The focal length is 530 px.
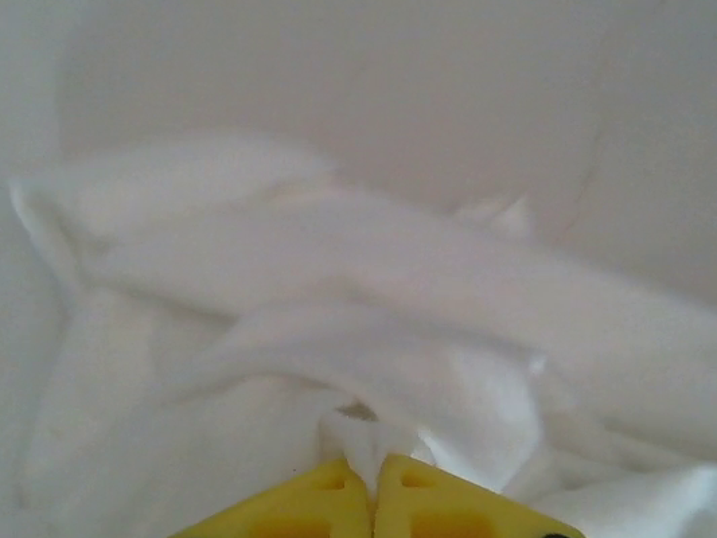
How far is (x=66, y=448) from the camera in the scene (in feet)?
0.594

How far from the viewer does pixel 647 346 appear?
20.0 centimetres

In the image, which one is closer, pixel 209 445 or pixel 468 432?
pixel 468 432

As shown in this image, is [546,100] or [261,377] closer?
[261,377]

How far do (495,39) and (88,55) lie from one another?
0.612ft

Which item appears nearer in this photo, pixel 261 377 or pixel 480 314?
pixel 261 377

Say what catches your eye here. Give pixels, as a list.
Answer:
- white cloth (369, 437)

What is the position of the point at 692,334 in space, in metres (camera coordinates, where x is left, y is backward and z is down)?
(-0.130, -0.202, 0.025)

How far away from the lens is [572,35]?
263 mm

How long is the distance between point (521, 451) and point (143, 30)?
23.2cm

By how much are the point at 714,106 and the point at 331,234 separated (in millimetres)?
209

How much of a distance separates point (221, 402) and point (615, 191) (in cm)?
19.2

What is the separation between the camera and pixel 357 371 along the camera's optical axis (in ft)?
0.430

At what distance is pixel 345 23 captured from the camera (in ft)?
0.825

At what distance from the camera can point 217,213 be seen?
0.192 m

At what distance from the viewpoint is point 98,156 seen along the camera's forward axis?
21.8 cm

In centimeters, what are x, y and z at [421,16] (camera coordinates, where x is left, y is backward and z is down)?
(-3.1, -25.7, -12.1)

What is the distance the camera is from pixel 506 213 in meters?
0.229
